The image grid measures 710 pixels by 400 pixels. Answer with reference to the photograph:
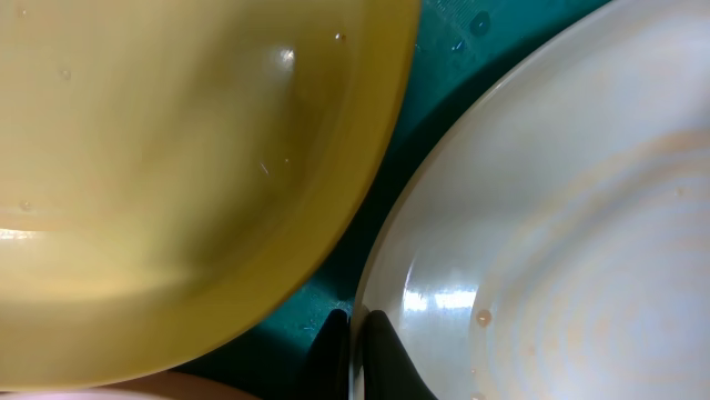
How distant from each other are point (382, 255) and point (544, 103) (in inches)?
2.03

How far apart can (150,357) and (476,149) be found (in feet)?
0.317

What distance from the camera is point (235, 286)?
0.308 feet

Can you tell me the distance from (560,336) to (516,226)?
0.125 feet

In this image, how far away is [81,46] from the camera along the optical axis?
7.6cm

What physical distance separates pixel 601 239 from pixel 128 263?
12.3 centimetres

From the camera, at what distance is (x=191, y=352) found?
90mm

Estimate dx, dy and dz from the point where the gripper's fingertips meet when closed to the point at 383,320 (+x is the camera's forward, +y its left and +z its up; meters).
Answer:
(-0.009, -0.007, 0.005)

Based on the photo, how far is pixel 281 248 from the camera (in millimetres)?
89

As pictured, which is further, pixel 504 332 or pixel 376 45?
pixel 504 332

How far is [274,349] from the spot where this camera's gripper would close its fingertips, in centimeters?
3.1

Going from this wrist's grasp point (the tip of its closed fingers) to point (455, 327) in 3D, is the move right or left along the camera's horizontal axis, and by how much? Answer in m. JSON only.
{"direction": "right", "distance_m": 0.028}

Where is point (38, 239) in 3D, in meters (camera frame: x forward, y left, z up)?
(0.093, 0.083, -0.010)

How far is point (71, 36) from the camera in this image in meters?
0.075

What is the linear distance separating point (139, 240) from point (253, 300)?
0.116 feet

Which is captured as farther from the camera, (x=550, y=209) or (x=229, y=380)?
(x=229, y=380)

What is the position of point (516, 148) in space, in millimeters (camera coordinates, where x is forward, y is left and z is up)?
(83, -37, 12)

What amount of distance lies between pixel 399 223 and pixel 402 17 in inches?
1.82

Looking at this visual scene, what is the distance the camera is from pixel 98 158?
0.086 m

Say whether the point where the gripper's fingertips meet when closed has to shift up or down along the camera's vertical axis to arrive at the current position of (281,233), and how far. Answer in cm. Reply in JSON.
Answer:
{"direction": "up", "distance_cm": 2.6}

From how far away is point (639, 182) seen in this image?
8.5cm

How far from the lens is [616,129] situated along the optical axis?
8.1 cm

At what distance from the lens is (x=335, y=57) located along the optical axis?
8.0 centimetres

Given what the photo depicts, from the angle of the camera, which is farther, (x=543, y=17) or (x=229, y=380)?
(x=229, y=380)

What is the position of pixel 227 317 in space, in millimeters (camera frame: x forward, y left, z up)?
(91, 33, -29)
